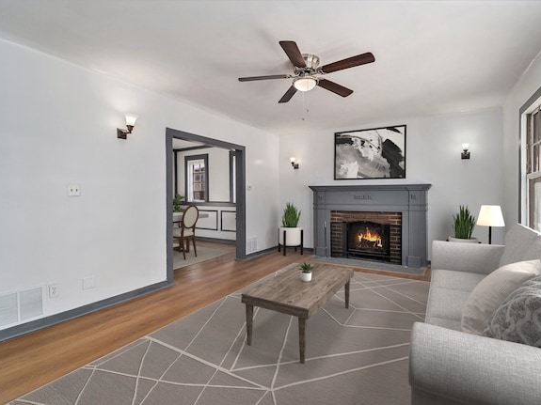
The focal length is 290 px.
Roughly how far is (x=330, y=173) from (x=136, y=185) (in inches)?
141

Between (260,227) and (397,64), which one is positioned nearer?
(397,64)

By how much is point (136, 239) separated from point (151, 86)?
179 centimetres

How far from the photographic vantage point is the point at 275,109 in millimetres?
4272

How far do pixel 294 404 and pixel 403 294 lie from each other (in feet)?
7.48

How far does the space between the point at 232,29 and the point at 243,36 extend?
111 millimetres

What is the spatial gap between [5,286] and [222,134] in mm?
3229

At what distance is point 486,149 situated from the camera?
444 cm

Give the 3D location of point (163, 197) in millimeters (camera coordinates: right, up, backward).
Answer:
(-1372, 59, -3651)

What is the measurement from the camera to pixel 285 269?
4583mm

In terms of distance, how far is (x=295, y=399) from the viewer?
166 centimetres

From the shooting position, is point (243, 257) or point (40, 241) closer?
point (40, 241)

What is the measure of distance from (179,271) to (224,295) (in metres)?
1.40

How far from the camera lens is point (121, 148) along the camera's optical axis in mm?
3175

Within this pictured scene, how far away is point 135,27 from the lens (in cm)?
218

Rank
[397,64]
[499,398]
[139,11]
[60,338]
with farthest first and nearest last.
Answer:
[397,64]
[60,338]
[139,11]
[499,398]

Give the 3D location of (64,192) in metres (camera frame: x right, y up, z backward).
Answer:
(-1.95, 0.10, -2.69)

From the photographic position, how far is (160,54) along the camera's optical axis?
8.48ft

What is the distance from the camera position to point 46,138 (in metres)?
2.56

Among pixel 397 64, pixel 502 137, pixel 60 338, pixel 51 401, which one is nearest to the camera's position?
pixel 51 401

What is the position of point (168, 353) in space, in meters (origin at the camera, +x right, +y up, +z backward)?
(-0.75, -1.12, -2.12)

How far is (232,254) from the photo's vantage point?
226 inches

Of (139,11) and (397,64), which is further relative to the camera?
(397,64)
